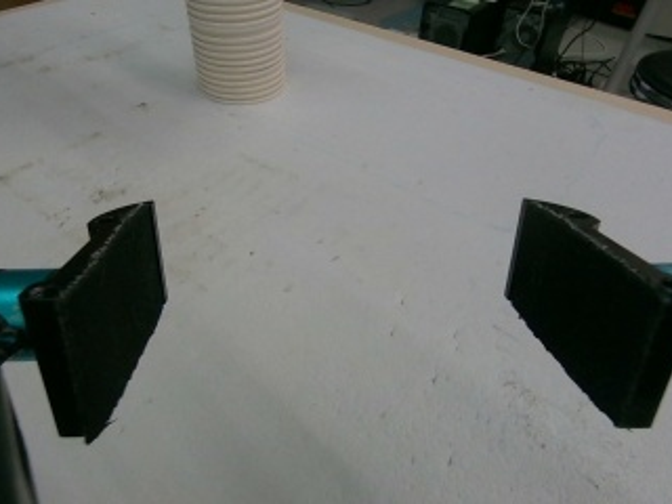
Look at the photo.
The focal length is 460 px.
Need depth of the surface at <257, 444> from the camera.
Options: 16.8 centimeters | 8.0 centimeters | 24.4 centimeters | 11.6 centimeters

16.8 centimeters

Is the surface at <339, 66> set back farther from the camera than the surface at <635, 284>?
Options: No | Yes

Yes

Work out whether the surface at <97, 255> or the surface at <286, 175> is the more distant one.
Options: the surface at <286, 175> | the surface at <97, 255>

the surface at <286, 175>

